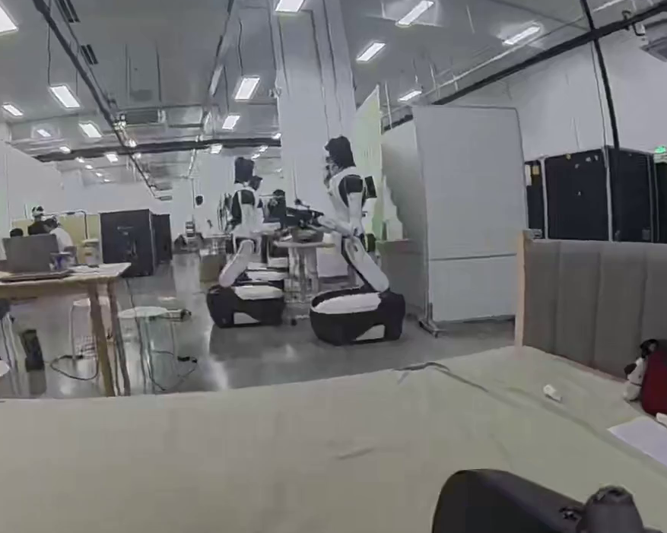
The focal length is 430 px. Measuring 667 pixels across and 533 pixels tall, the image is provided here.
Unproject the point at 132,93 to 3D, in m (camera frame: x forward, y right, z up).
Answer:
(7.688, -3.907, 3.599)

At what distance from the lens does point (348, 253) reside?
329.6cm

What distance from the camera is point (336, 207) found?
3217 mm

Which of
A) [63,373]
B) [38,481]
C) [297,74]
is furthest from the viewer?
[297,74]

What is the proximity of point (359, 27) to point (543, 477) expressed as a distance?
7.686 m

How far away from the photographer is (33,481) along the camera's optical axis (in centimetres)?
57.4

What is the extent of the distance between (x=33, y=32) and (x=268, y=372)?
6441 millimetres

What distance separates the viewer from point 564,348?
1243mm

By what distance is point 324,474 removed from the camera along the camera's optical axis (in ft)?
2.335

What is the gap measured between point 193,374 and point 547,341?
6.642ft

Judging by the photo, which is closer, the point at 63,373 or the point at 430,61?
the point at 63,373

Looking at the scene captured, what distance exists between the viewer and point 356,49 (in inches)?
283.64

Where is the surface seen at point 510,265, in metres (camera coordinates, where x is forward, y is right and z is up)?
(3.563, 1.515, 0.005)

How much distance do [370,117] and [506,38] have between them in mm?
5956

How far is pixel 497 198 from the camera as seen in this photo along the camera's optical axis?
347.9 cm

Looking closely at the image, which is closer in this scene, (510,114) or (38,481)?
(38,481)

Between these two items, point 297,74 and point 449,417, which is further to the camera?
point 297,74

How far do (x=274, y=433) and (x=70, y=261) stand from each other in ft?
5.101

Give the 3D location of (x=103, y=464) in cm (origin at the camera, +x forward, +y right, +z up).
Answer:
(67.5, -40.9, -38.4)

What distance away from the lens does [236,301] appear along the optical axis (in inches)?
146.01

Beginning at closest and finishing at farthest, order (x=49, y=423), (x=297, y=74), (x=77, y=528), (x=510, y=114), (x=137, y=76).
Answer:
(x=77, y=528) → (x=49, y=423) → (x=510, y=114) → (x=297, y=74) → (x=137, y=76)

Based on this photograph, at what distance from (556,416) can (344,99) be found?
19.296 ft

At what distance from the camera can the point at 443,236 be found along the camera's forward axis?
11.243 ft
